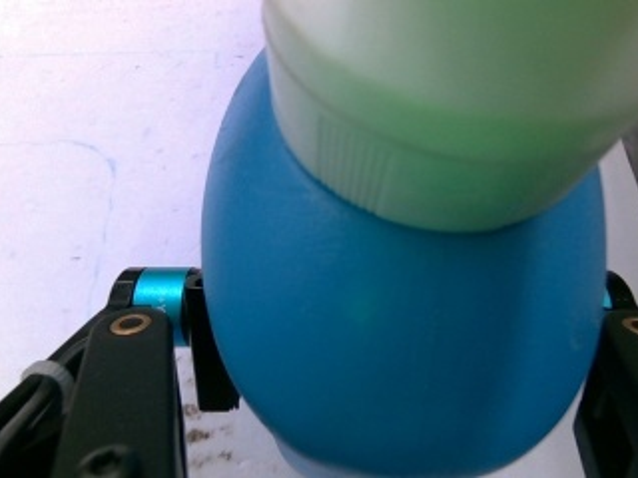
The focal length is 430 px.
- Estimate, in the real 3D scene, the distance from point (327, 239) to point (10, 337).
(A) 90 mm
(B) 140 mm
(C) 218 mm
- C
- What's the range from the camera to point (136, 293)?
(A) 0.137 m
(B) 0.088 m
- B
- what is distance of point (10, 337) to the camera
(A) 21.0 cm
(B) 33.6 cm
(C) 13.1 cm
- A
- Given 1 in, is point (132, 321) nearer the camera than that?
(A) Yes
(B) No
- B
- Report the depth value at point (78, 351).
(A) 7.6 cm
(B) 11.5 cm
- A
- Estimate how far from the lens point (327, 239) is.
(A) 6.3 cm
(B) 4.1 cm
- A
